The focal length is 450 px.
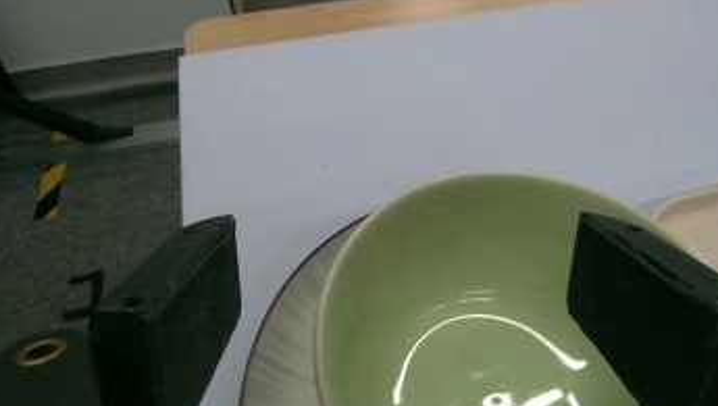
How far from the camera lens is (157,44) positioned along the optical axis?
1.32 metres

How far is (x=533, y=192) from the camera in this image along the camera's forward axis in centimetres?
15.8

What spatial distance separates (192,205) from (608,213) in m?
0.20

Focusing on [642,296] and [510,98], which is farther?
[510,98]

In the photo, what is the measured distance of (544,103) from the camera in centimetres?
30.3

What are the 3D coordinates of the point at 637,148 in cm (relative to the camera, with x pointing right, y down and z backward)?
(17.0, -3.3, -27.5)

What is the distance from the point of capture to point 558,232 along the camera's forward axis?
16.3cm

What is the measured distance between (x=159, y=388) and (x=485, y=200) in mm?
124

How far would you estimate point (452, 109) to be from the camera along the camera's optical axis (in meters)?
0.30

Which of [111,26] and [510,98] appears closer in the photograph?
[510,98]

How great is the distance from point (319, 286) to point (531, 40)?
27.8 centimetres

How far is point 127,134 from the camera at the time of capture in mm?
1261

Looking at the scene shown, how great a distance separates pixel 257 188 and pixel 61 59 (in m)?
1.35

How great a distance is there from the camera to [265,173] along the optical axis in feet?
0.85

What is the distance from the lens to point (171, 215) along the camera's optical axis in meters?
1.07

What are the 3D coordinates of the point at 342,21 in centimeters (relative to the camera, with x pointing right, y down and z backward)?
(-1.5, -16.6, -41.9)

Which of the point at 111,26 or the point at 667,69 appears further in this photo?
the point at 111,26
